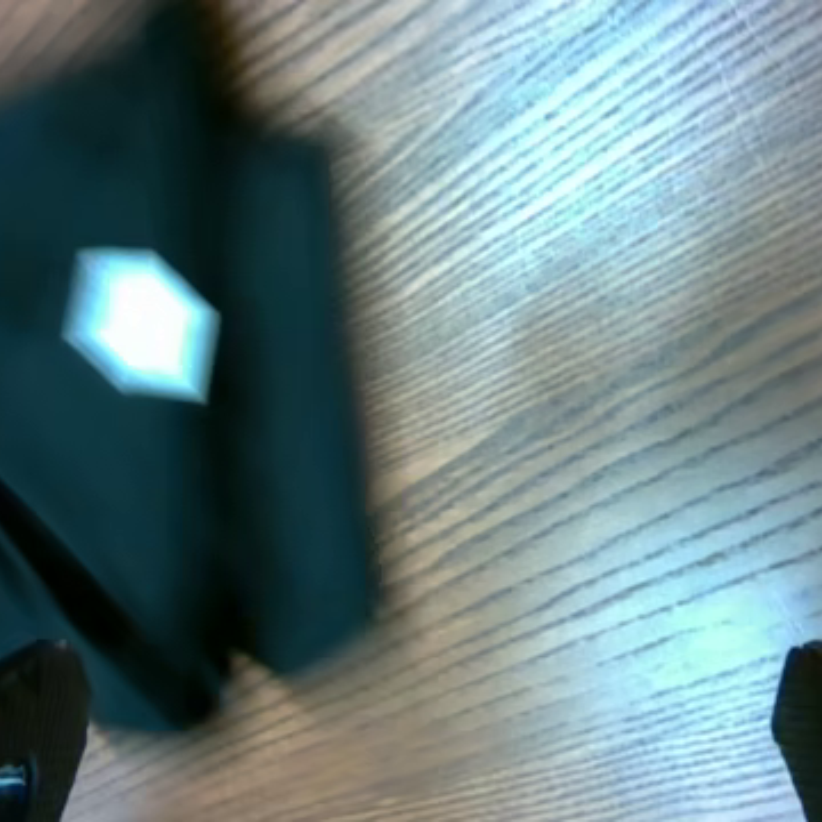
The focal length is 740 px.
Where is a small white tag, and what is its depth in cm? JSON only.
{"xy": [142, 327], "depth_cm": 25.7}
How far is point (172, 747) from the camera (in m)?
0.321
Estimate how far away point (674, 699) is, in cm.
24.1
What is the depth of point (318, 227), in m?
0.235
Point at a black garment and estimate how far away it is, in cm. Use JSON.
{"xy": [135, 526], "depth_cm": 27.8}
